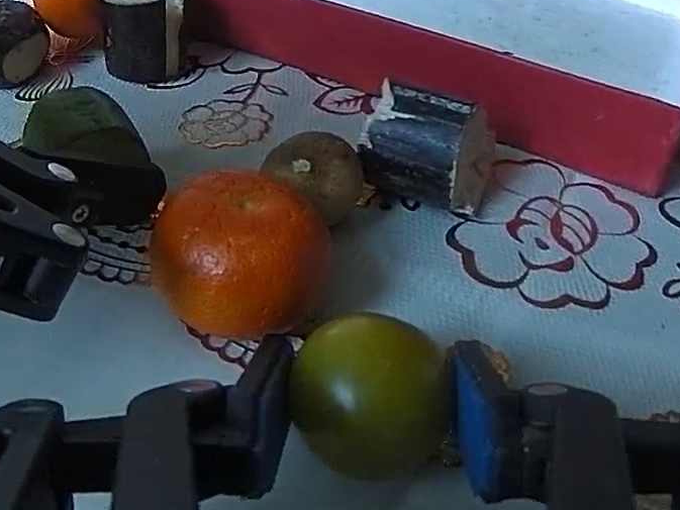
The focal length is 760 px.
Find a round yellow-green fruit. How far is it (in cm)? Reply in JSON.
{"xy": [370, 378], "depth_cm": 12.2}
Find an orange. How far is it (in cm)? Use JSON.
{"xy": [240, 255], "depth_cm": 16.2}
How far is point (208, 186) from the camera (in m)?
0.178
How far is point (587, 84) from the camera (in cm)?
22.7
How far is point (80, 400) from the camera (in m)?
0.154
